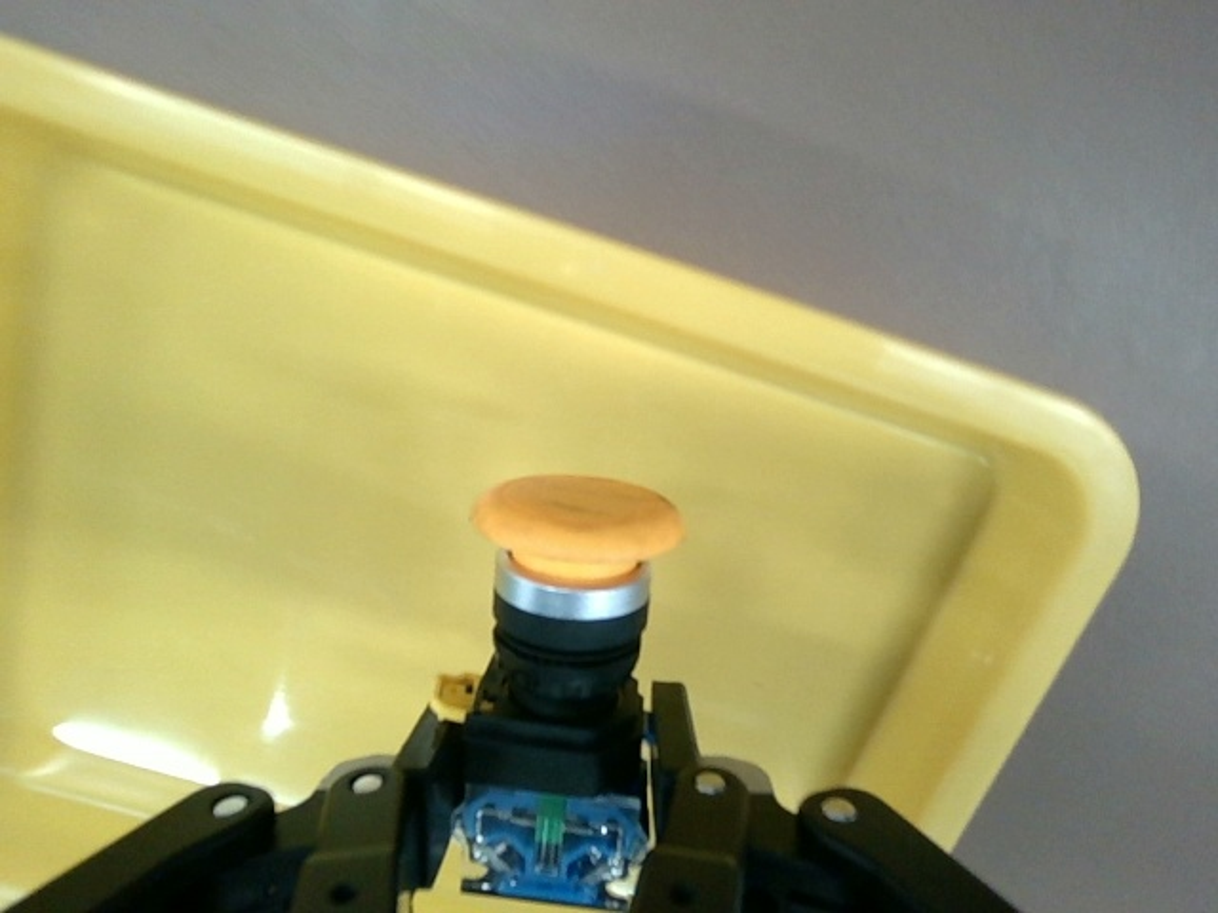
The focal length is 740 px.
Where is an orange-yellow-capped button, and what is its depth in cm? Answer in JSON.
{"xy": [577, 525], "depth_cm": 13.2}
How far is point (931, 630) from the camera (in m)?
0.24
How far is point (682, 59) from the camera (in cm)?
18.8
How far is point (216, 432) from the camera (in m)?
0.22
